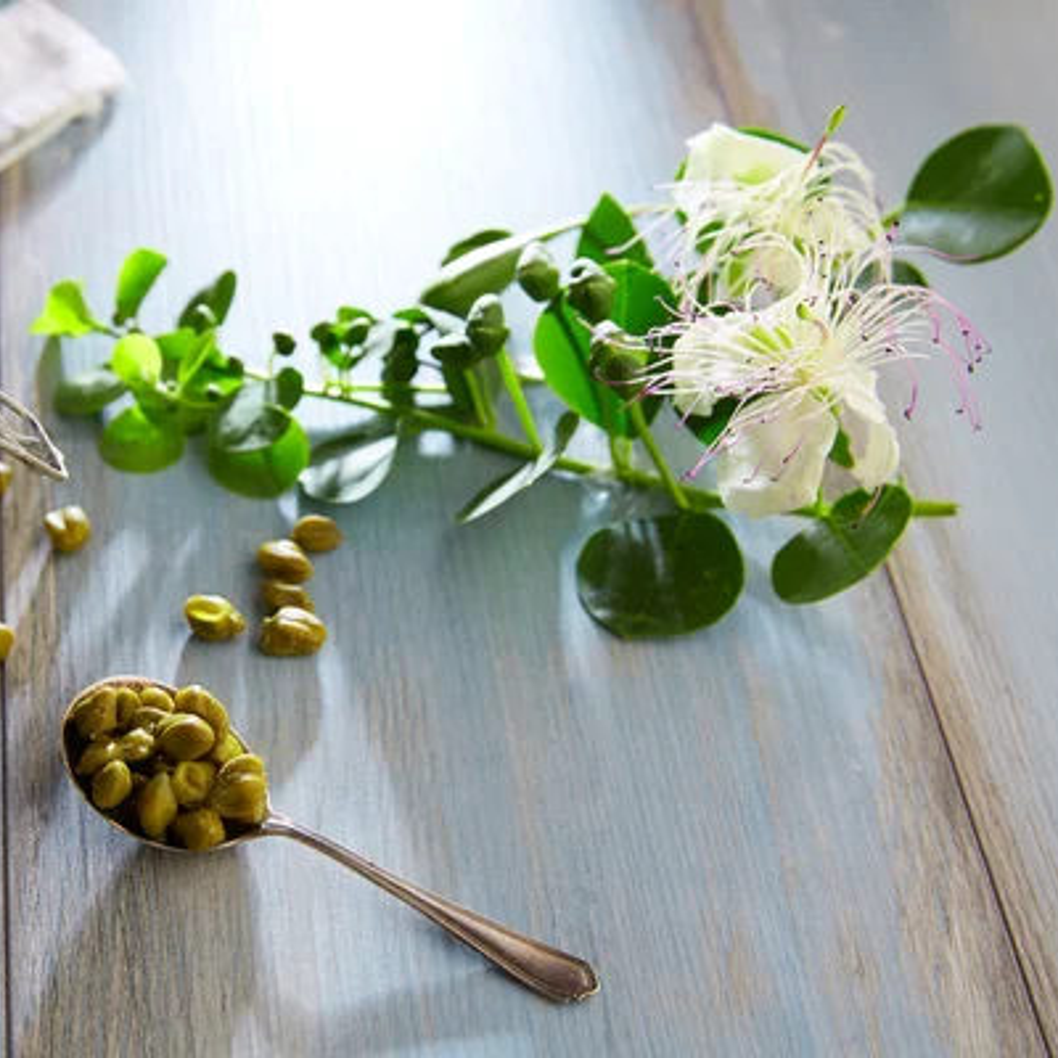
(1) Quick check: width of the caper plant sprig at (622, 363)? Use m. Tell me briefly.
Solution: Probably around 0.102 meters.
(2) check: width of the white caper flower at (810, 376) < 0.2 meters? Reply YES or NO.
Solution: YES
(3) Judging from the image, how far is the caper plant sprig at (622, 363) from the silver spoon at (440, 911)? Use m. Tell me briefly.
Solution: Roughly 0.129 meters in a straight line.
